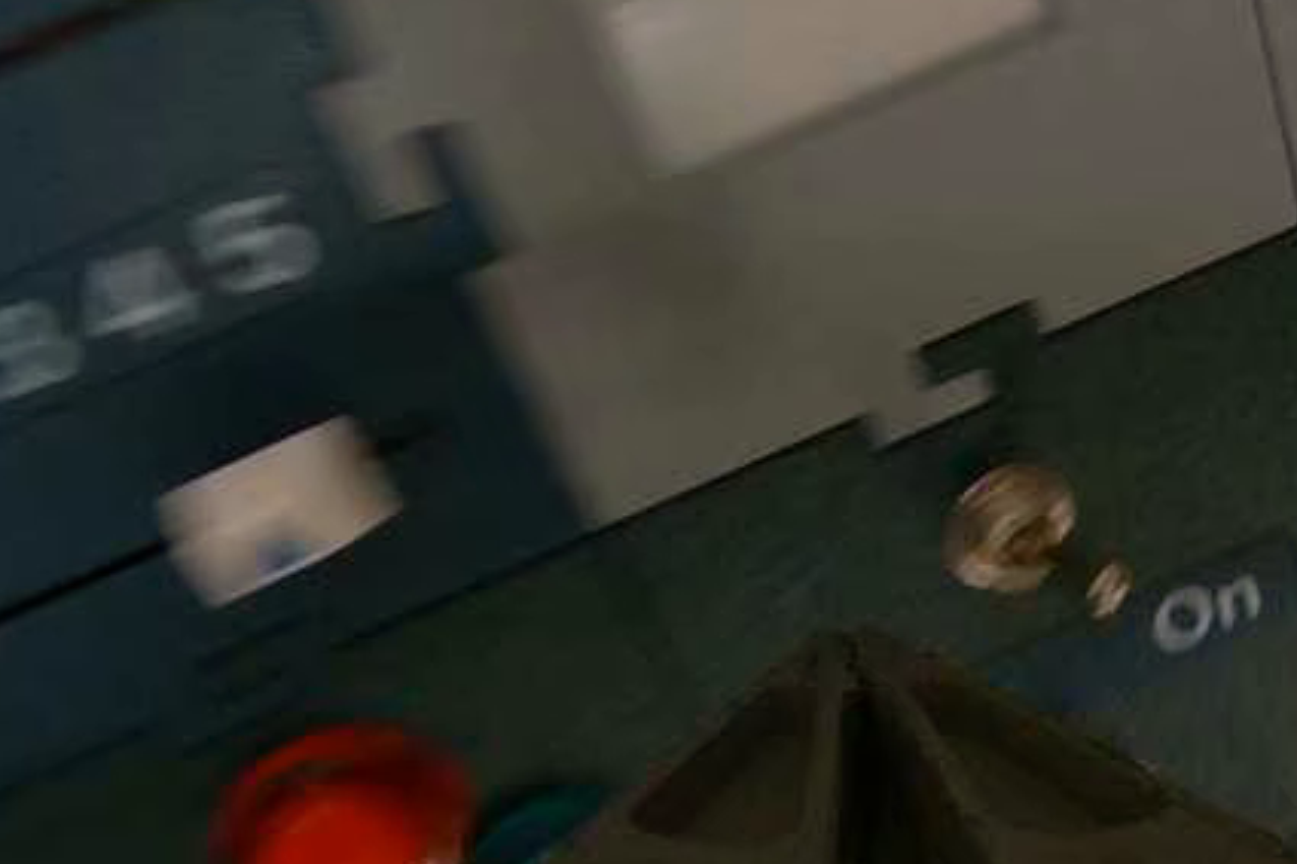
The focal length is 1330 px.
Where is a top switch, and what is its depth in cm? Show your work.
Pixel: (1014, 532)
Edges: (1031, 590), (1059, 474)
Apparent span = √((1059 - 1031)² + (590 - 474)²) = 119 px
Physical span ≈ 1.7 cm
Distance = focal length · physical span / apparent span = 1330 · 1.7 / 119 = 19.0 cm
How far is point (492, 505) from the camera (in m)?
0.17
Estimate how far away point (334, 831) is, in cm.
17.0
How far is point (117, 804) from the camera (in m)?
0.17
